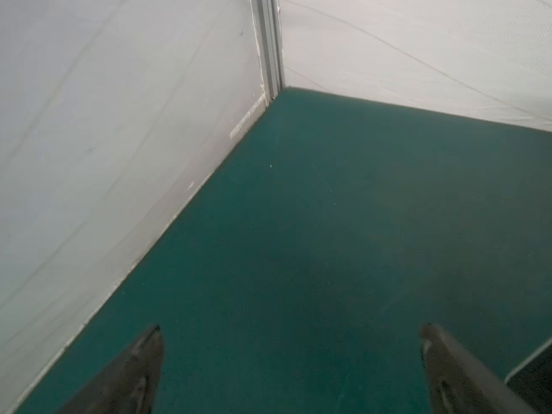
Determine whether the surface at (x=493, y=207) or the surface at (x=187, y=171) is closer to the camera. -> The surface at (x=493, y=207).
Report the depth difference of the surface at (x=509, y=40) with respect to the surface at (x=341, y=291). [inches] No need to be exact. -> 2 inches.
At what distance from the camera does the surface at (x=140, y=111) appear (inches)? No need to be exact. -> 12 inches.
Depth estimate for the surface at (x=150, y=39), please. [inches] No need to be exact. -> 12 inches.
Distance of the surface at (x=44, y=207) from the lens (inches)? No need to be exact. -> 10 inches.
The surface at (x=150, y=39) from the surface at (x=187, y=171), distance (inches)? No need to be exact. -> 6 inches.
